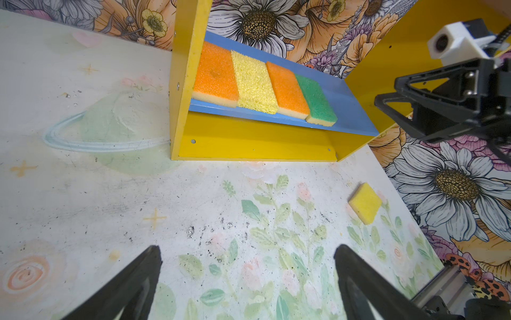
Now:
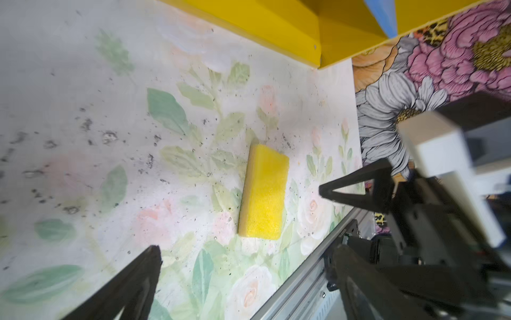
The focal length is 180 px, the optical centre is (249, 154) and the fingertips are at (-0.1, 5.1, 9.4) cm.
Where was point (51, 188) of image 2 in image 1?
[213, 249]
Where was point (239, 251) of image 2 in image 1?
[306, 303]
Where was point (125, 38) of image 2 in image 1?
[231, 181]
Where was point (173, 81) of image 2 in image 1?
[251, 194]
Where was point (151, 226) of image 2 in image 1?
[250, 273]
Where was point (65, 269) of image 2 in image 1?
[218, 291]
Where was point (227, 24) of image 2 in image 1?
[271, 159]
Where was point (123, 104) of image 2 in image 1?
[233, 209]
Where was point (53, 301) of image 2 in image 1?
[215, 308]
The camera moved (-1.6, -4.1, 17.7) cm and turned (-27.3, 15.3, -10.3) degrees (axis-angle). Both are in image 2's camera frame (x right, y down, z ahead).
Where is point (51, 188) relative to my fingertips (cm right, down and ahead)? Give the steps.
Same point in image 1: (213, 249)
Lens distortion: small
With the camera's turn undone = (213, 249) rotated by (27.3, -15.3, 10.3) degrees = (157, 148)
Parallax in x = 157 - 51 = 106 px
Pixels from centre = 157 - 249 = -92 px
Depth = (focal length * move right - pixels from centre * move ahead) / parallax = (180 * (-1.6) - (-92) * 17.7) / 106 = (-288 - (-1628.4)) / 106 = 1340.4 / 106 = 12.6 cm
Right of the camera = (x - centre x) * depth / focal length = (51 - 249) * 12.6 / 180 = -13.9 cm
Down from the camera = (y - centre y) * depth / focal length = (188 - 154) * 12.6 / 180 = 2.4 cm
From the fingertips = (right, down, depth) - fingertips = (-13.9, 2.4, 12.6) - (-0.1, 5.1, 9.4) = (-13.8, -2.7, 3.2) cm
Between the fingers? no
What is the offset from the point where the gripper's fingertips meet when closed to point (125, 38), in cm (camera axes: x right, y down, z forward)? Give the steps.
Same point in image 1: (231, 181)
Lens distortion: small
With the camera's turn undone = (231, 181) rotated by (27.3, -15.3, 10.3) degrees = (180, 82)
Parallax in x = 180 - 125 = 55 px
Pixels from centre = 180 - 249 = -69 px
Depth = (focal length * move right - pixels from centre * move ahead) / parallax = (180 * (-1.6) - (-69) * 17.7) / 55 = (-288 - (-1221.3)) / 55 = 933.3 / 55 = 17.0 cm
Right of the camera ≈ -11.7 cm
Down from the camera ≈ -10.2 cm
From the fingertips = (right, down, depth) - fingertips = (-11.7, -10.2, 17.0) - (-0.1, 5.1, 9.4) = (-11.6, -15.3, 7.6) cm
Between the fingers? no
